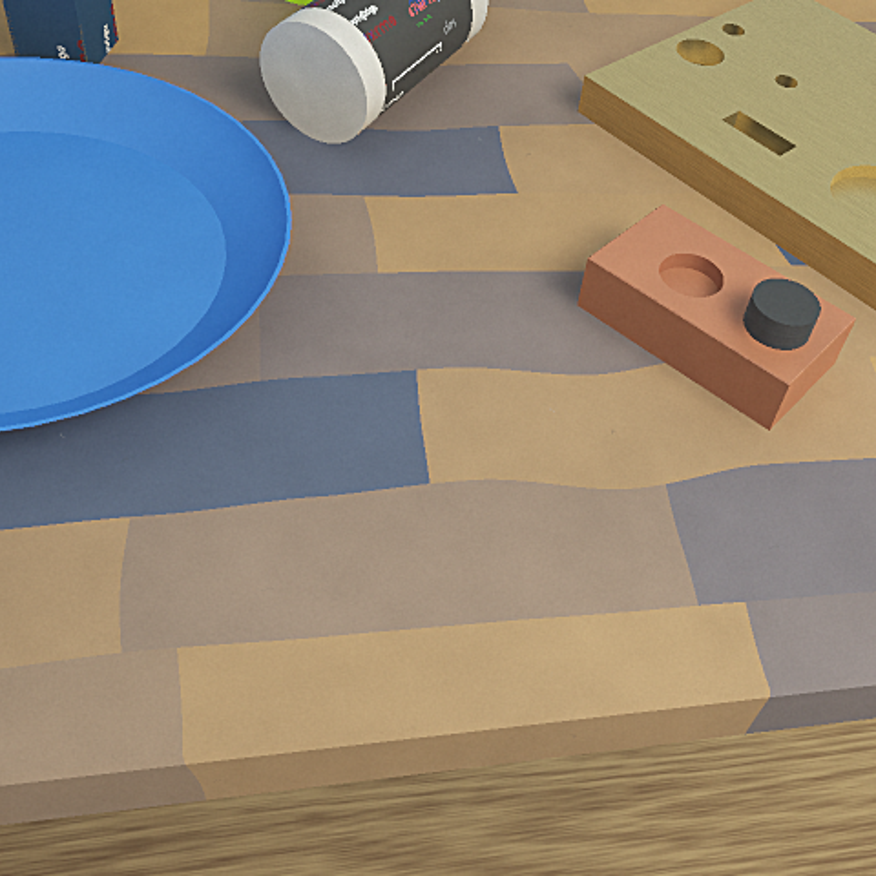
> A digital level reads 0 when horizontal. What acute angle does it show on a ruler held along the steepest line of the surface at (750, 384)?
90°
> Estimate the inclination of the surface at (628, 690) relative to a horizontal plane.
0°
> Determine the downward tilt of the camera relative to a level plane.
49°
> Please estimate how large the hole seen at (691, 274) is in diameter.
0.03 m
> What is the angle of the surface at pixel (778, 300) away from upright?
90°
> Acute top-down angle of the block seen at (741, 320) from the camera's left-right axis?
43°
